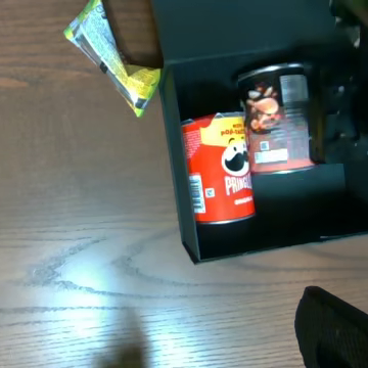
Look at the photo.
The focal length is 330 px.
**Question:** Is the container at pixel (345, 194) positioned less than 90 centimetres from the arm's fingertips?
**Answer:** Yes.

